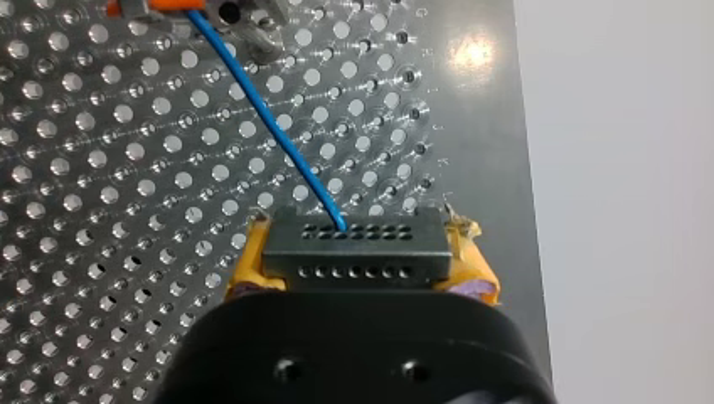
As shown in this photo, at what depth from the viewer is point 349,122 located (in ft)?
0.998

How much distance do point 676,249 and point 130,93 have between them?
14.68 inches

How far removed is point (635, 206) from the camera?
0.355 meters

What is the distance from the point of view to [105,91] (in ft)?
0.855

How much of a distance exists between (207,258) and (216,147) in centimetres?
6.4

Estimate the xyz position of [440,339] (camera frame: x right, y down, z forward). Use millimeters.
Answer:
(13, 19, 79)

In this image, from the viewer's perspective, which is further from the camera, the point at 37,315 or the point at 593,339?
the point at 593,339

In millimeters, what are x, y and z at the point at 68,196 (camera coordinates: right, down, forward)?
(-155, -11, 271)

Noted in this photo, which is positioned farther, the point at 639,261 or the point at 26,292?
the point at 639,261

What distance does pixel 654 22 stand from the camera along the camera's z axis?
32.3cm

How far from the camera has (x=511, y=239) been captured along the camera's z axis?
1.087ft

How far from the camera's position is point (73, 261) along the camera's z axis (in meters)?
0.281

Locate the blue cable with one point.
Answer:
(271, 125)

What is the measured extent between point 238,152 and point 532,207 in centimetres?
18.8

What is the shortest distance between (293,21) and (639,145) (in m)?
0.241

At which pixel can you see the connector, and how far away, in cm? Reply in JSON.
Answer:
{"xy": [352, 249], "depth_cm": 11.8}

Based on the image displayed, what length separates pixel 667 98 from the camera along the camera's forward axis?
0.338 meters

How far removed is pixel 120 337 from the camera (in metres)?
0.298

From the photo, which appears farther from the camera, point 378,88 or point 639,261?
point 639,261
